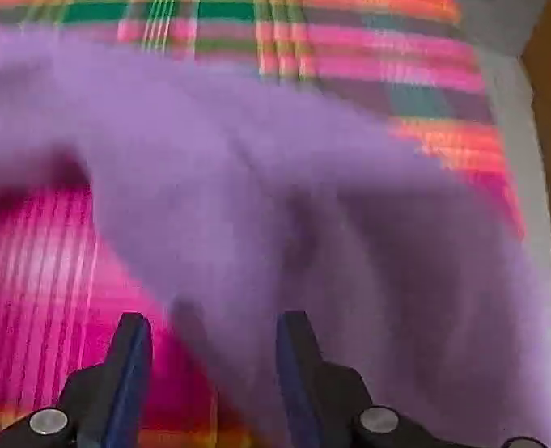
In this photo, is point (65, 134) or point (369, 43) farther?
point (369, 43)

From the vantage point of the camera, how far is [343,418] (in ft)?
0.277

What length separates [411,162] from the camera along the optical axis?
19.8 centimetres

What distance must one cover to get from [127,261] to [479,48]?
1.769m

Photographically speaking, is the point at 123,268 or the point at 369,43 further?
the point at 369,43

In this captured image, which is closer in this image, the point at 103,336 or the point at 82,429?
the point at 82,429

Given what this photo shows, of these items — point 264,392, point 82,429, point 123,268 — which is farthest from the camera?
point 123,268

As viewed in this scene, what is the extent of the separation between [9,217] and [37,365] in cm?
6.4

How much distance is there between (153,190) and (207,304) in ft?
0.152

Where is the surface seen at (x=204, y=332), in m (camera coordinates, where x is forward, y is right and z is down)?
(0.159, -0.023, 0.036)

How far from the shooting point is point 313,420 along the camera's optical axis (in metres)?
0.085

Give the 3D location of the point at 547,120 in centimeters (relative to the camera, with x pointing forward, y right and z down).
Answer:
(130.7, 82.4, -29.1)

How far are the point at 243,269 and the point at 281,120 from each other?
6.7 centimetres

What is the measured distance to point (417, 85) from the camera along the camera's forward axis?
254 mm

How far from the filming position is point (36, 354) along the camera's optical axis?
147 millimetres

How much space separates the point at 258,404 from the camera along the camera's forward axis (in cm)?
14.5

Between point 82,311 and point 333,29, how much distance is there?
21.2cm

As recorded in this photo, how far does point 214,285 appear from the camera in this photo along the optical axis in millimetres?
167

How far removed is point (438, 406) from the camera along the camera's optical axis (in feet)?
0.487

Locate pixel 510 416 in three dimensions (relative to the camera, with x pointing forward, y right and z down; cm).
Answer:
(14.6, 8.1, 6.5)

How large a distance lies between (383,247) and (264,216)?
0.045m

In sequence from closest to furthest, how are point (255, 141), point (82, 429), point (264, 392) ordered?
1. point (82, 429)
2. point (264, 392)
3. point (255, 141)

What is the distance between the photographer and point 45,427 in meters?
0.074
